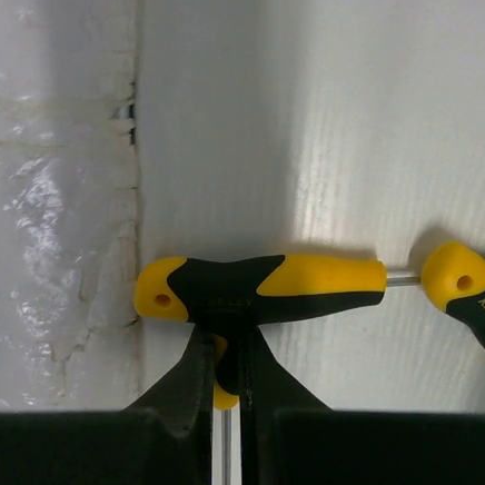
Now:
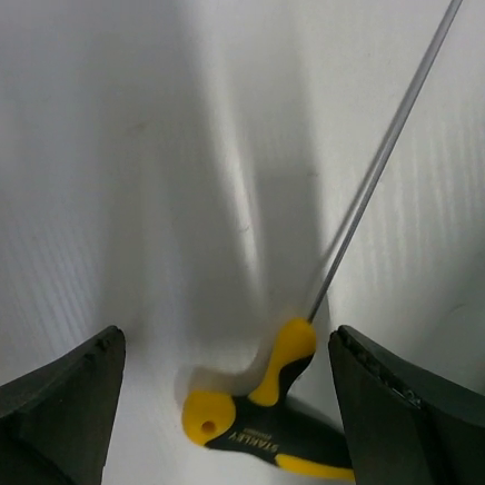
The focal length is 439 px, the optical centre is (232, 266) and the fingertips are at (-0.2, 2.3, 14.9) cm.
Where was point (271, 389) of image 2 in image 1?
out of view
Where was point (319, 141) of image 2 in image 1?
out of view
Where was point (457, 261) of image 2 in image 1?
out of view
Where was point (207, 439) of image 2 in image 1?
[455, 296]
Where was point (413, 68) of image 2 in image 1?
out of view
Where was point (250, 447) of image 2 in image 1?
out of view
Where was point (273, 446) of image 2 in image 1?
out of view
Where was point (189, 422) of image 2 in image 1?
[443, 271]
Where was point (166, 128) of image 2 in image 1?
out of view
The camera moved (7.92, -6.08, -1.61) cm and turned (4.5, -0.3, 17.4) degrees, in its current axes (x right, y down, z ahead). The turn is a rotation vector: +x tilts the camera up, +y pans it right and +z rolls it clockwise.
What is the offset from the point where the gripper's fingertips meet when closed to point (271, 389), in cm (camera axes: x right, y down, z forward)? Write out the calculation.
In image 1: out of view, so can't triangulate
Depth ≈ 15.0 cm
Right of the camera = (x − centre x) × depth / focal length = (271 − 232) × 15.0 / 439 = 1.3 cm
Down from the camera = (y − centre y) × depth / focal length = (389 − 266) × 15.0 / 439 = 4.2 cm
From the fingertips = (right, down, depth) − fingertips = (1.3, 4.2, 15.0) − (-0.2, 2.3, 14.9) = (1.5, 1.9, 0.1) cm
Between the fingers? maybe
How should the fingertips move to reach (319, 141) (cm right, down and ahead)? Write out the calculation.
In image 1: out of view, so can't triangulate
Depth ≈ 13.7 cm
Right of the camera = (x − centre x) × depth / focal length = (319 − 232) × 13.7 / 439 = 2.7 cm
Down from the camera = (y − centre y) × depth / focal length = (141 − 266) × 13.7 / 439 = -3.9 cm
From the fingertips = (right, down, depth) − fingertips = (2.7, -3.9, 13.7) − (-0.2, 2.3, 14.9) = (2.9, -6.2, -1.2) cm
Between the fingers? no
